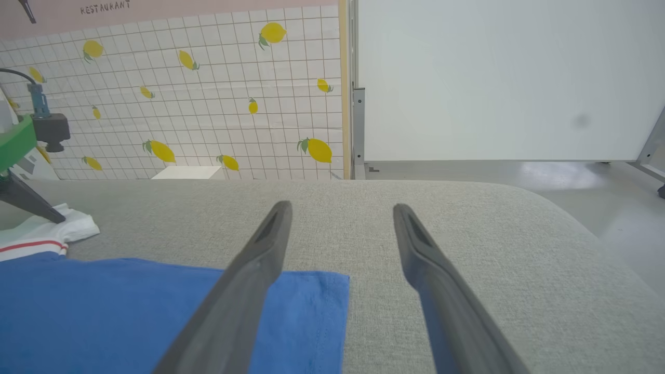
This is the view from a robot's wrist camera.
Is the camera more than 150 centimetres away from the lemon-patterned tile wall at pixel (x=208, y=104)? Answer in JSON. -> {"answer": false}
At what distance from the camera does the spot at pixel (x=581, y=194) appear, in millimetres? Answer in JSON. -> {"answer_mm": 997}
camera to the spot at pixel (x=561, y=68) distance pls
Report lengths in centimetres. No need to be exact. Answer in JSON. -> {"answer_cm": 84}
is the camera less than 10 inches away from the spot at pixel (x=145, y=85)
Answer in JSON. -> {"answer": false}
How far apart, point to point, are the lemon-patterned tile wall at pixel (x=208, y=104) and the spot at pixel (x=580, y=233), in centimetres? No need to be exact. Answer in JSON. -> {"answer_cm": 95}
